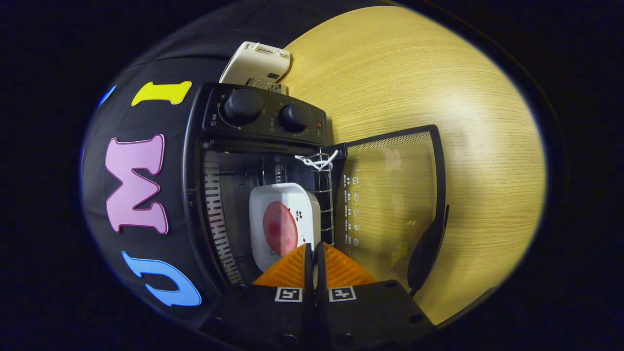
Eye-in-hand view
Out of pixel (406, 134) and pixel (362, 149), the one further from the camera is pixel (362, 149).
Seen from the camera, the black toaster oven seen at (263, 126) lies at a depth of 5 inches.
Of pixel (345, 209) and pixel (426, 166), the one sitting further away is pixel (345, 209).
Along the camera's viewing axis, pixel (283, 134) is 6 inches out.
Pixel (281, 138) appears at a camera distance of 6 inches.
